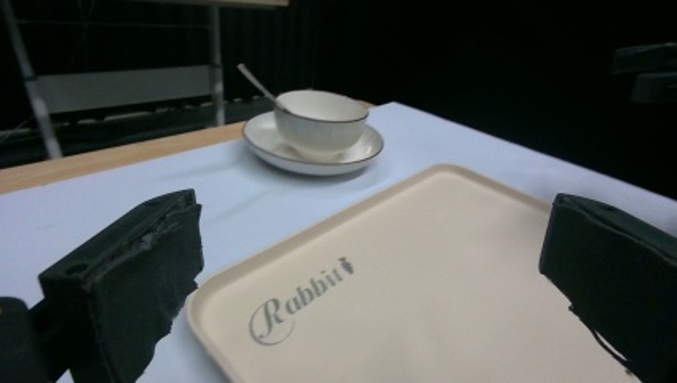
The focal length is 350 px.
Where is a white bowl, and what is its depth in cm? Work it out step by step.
Position in the image: (320, 123)
Edge pixels: (277, 123), (364, 123)
Apparent size = 364 - 277 = 87 px
Physical size: about 10.1 cm
Depth = focal length * physical size / apparent size = 350 * 10.1 / 87 = 40.6 cm
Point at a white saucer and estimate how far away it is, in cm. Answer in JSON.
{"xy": [316, 165], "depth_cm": 37.7}
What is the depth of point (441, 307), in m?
0.259
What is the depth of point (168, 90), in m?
1.664
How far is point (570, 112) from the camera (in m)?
0.938
